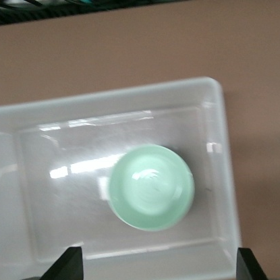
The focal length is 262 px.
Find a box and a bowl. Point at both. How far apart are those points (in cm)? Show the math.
Box: at (159, 259), depth ≈ 38.4 cm
Bowl: at (150, 187), depth ≈ 40.7 cm
Difference across the image ≈ 10.6 cm
Depth difference = 40.7 − 38.4 = 2.3 cm
Total distance = √(difference across the image² + depth difference²) = √(10.6² + 2.3²) = 10.8 cm
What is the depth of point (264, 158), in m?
0.405
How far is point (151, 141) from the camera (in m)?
0.405
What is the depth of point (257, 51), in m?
0.401
